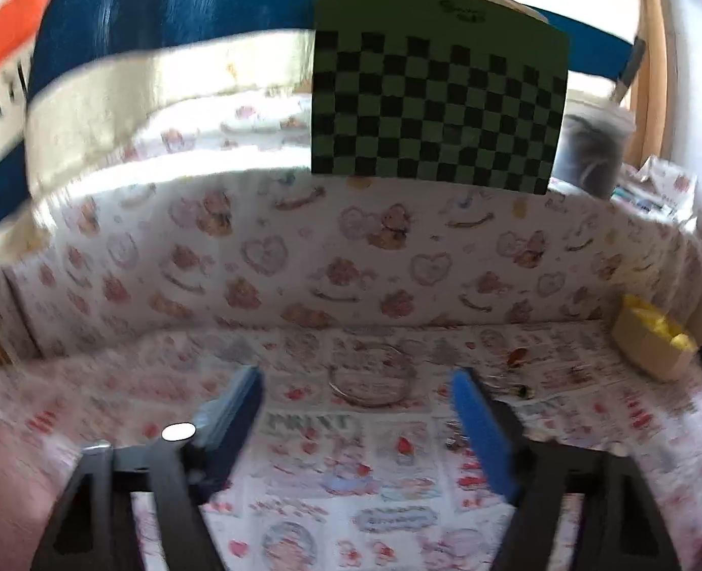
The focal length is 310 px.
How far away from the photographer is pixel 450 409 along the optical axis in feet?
0.676

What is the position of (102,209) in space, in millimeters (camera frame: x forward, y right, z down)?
(198, -213, -65)

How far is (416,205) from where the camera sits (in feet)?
0.729

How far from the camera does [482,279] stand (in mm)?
263

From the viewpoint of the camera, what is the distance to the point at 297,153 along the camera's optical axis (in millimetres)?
240

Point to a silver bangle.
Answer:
[372, 383]

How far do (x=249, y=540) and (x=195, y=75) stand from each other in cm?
28.4

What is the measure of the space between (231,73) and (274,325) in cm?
21.0

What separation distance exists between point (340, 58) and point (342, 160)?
6.4 centimetres

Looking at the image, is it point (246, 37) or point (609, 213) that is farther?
point (609, 213)

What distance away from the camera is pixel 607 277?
27.3cm

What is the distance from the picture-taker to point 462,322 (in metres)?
0.290

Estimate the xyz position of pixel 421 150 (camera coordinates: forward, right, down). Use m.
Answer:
(0.179, 0.044, -0.084)

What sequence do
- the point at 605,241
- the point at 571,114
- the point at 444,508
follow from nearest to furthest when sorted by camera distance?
the point at 444,508
the point at 571,114
the point at 605,241

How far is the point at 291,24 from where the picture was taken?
15.1cm

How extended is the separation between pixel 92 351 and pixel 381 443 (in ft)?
1.013

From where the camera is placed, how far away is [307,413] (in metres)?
0.197

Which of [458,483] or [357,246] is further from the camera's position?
[357,246]
